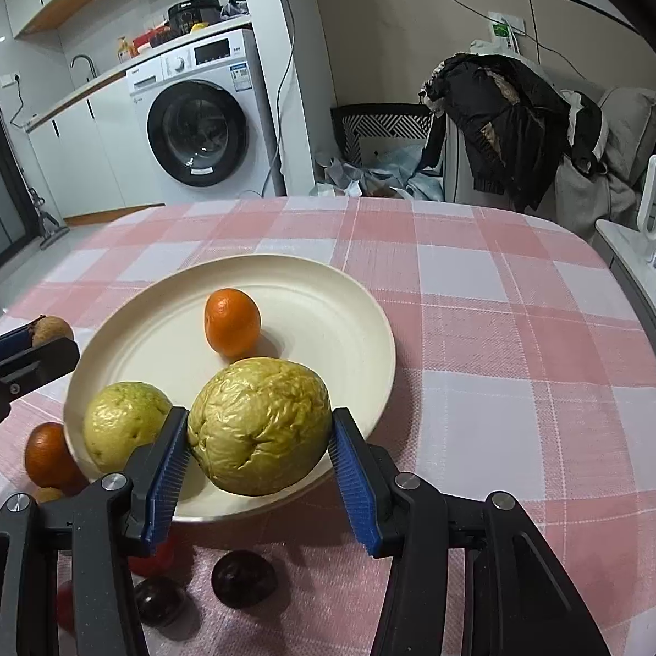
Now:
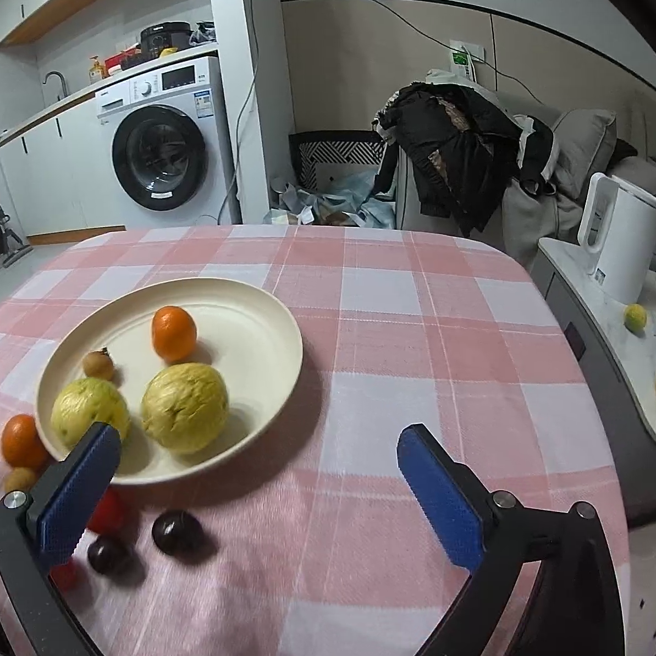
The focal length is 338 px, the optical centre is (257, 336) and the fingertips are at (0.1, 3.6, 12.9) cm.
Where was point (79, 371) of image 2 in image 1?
[118, 366]
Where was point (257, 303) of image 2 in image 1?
[328, 284]
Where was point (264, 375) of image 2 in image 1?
[343, 372]
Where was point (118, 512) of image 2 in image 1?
[168, 549]
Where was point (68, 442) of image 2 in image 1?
[103, 466]
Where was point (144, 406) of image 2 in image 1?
[201, 414]
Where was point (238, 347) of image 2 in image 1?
[309, 338]
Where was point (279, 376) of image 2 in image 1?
[361, 374]
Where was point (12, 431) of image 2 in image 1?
[37, 443]
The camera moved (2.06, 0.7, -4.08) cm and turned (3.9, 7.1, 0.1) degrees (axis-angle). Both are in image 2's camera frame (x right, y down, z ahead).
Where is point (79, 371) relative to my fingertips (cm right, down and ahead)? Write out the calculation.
Match in image 1: (118, 366)
Lens distortion: too large to triangulate
Estimated depth ~ 25.1 cm
Right of the camera ~ -14.8 cm
Down from the camera ~ 3.0 cm
From the fingertips = (right, down, depth) - fingertips = (-14.8, 3.0, 25.1) - (0.1, 3.6, 12.9) = (-14.9, -0.6, 12.2) cm
Would closing now pinch that exact spot? no
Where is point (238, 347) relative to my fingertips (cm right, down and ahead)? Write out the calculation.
Match in image 1: (309, 338)
Lens distortion: small
Corrected for the turn = (309, 338) rotated by (-3.9, -7.1, -0.1) degrees = (267, 361)
Shift in x = 267 - 238 = 29 px
Pixels from centre = 267 - 257 = 10 px
Depth = (focal length * move right - pixels from centre * move ahead) / shift = (338 * 2.06 - 10 * (-4.08)) / 29 = (696.28 - (-40.8)) / 29 = 737.08 / 29 = 25.4 cm
Right of the camera = (x - centre x) * depth / focal length = (238 - 257) * 25.4 / 338 = -1.4 cm
Down from the camera = (y - centre y) * depth / focal length = (347 - 336) * 25.4 / 338 = 0.8 cm
From the fingertips = (right, down, depth) - fingertips = (-1.4, 0.8, 25.4) - (0.1, 3.6, 12.9) = (-1.5, -2.8, 12.5) cm
Would closing now pinch that exact spot? no
